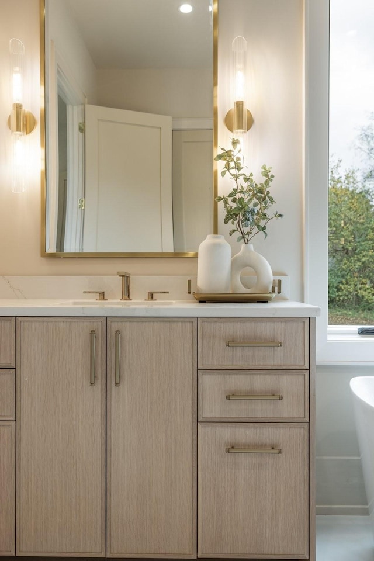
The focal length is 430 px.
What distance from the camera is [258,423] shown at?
4.76 feet

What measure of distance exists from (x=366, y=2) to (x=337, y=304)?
1.43 m

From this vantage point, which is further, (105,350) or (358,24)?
(358,24)

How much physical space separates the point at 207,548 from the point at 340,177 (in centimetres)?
165

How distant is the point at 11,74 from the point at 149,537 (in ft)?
6.47

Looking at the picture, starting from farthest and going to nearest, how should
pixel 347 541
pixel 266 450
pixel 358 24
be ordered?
pixel 358 24
pixel 347 541
pixel 266 450

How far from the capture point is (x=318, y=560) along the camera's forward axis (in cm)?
159

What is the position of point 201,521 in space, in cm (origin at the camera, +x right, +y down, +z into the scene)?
(5, 81, 145)

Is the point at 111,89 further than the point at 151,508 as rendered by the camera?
Yes

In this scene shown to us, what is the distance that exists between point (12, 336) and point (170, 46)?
56.7 inches

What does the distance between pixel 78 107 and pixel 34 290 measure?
0.86m

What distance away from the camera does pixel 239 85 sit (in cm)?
193

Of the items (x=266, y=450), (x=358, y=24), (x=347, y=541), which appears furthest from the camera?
(x=358, y=24)

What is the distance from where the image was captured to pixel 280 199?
1989 millimetres

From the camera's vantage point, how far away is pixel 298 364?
4.77ft

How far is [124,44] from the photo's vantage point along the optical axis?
6.46 ft

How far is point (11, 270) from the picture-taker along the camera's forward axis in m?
2.01

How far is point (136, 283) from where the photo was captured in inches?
77.2

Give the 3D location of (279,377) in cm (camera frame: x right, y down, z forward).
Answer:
(31, 33, 145)

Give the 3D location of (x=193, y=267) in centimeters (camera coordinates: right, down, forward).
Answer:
(3, -6, 200)

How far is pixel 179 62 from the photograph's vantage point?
1965 millimetres

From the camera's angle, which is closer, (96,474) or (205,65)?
(96,474)

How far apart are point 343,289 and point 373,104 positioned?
2.92ft
